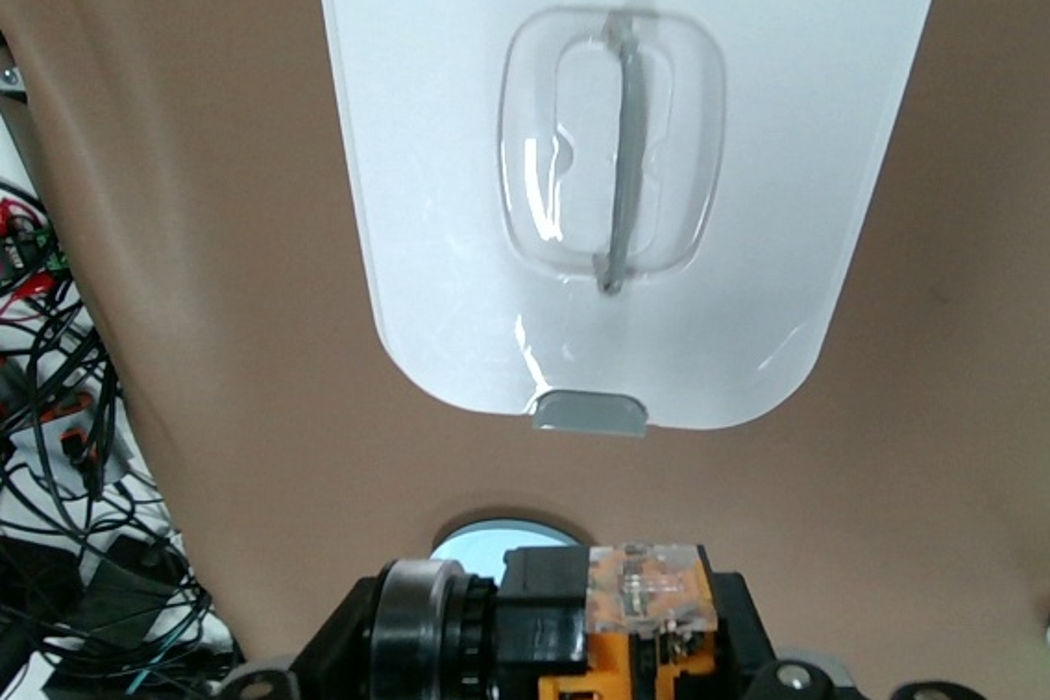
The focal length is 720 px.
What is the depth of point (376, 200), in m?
0.339
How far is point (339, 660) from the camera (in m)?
0.123
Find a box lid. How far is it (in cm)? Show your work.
Location: (444, 78)
Opposite edges: (348, 162), (882, 162)
Size in pixels = 882 - 348 = 534 px
Physical size ≈ 24.2 cm
Depth = focal length × physical size / size in pixels = 720 × 24.2 / 534 = 32.6 cm
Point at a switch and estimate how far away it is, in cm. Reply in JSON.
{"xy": [592, 652], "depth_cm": 13.1}
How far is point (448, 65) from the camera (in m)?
0.298
